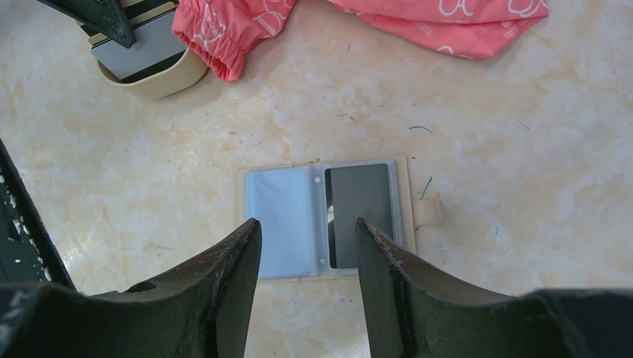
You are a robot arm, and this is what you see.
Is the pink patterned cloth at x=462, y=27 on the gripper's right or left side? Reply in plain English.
The lateral correction needed for the pink patterned cloth at x=462, y=27 is to the right.
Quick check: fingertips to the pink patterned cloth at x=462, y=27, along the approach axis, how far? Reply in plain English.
The gripper's remaining advance to be level with the pink patterned cloth at x=462, y=27 is 18.8 centimetres.
